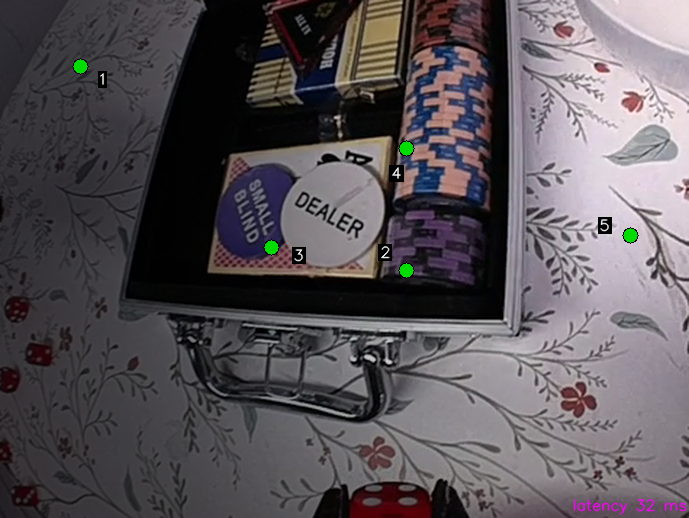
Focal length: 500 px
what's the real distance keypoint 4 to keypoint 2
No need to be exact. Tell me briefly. Estimated: 50 millimeters.
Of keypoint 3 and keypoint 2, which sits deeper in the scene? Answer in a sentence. The more distant is keypoint 3.
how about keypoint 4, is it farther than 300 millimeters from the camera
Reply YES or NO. NO
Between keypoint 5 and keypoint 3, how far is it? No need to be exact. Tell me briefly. Straight line: 155 millimeters.
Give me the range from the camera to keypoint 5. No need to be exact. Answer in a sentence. I'd say 182 millimeters.
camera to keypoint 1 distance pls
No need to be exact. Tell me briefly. Maybe 425 millimeters.
